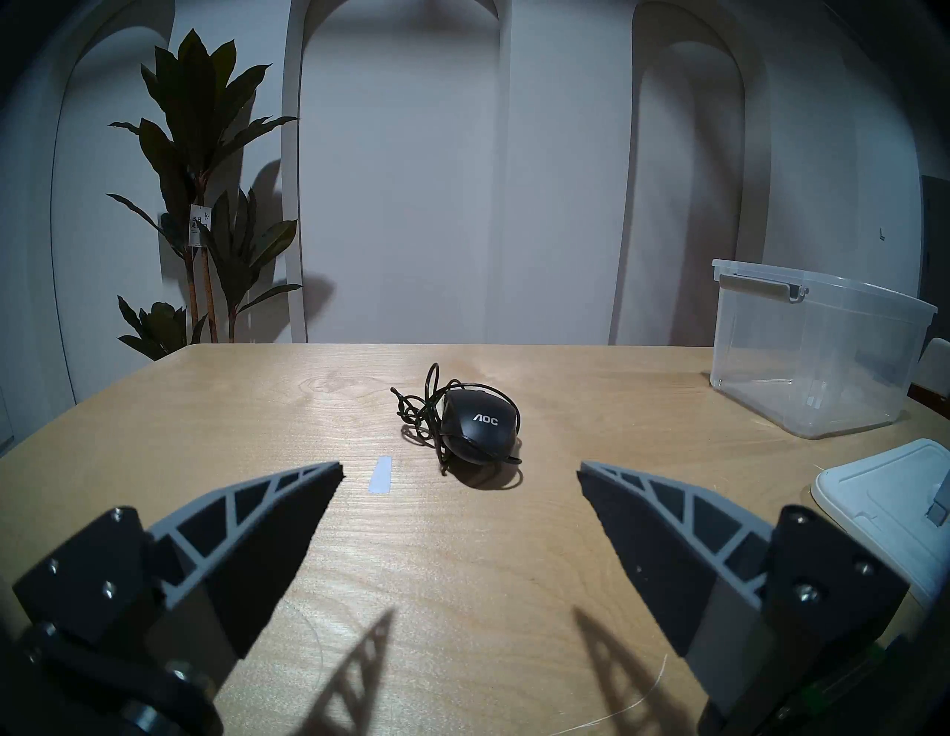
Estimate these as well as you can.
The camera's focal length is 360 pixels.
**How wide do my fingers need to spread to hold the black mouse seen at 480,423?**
Around 54mm

